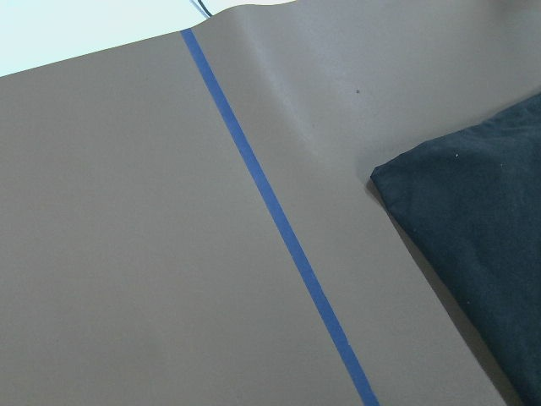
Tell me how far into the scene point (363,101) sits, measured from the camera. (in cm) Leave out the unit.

35.9

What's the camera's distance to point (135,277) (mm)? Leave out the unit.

279

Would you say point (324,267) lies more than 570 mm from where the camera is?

No

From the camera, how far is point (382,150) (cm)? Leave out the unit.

34.3

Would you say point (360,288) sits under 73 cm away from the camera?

Yes

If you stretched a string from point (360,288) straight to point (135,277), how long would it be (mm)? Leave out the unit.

165

